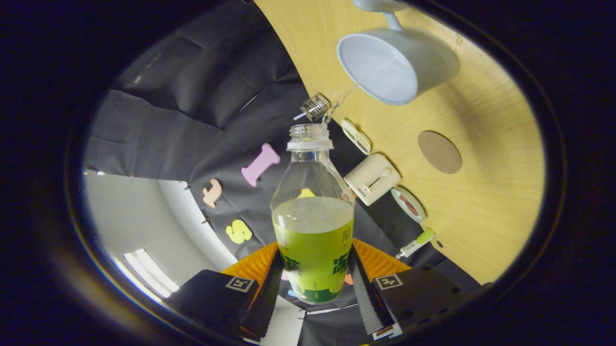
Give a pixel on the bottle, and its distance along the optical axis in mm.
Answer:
(312,225), 92 mm

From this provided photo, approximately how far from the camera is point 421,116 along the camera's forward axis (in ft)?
0.67

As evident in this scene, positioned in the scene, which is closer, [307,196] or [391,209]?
[307,196]

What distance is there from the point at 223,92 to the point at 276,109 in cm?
38.1

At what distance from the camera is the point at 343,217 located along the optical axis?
9.8cm

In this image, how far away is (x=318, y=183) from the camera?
9.9cm

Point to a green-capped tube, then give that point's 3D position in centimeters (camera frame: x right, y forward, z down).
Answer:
[416,242], at (44.1, 48.9, 32.7)

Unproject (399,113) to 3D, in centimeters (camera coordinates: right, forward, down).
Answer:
(18.3, 26.2, -15.1)

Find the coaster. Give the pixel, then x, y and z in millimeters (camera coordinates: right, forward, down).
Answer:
(439,152), at (245, 219, -52)

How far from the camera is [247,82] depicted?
71.2cm

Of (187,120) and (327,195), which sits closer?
(327,195)

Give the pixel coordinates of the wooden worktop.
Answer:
(485, 201)

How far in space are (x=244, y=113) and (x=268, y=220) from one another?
2.726ft

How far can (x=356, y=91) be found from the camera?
327 millimetres

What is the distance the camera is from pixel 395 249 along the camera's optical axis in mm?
730

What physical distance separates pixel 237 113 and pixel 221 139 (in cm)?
24.3

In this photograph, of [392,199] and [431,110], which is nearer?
[431,110]

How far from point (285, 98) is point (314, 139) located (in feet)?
2.88

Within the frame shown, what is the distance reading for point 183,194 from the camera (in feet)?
4.13

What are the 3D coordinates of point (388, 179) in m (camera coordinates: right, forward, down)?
(0.254, 0.475, 0.011)

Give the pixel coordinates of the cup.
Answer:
[399, 64]

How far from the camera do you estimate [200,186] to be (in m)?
1.07

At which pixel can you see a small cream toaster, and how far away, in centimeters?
(371, 179), 47.9 centimeters
